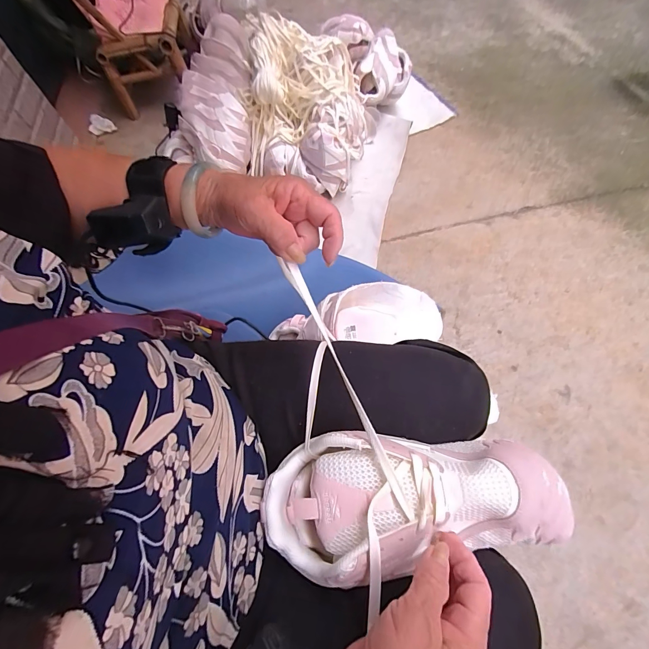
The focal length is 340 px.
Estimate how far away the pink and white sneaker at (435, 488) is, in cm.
29.3
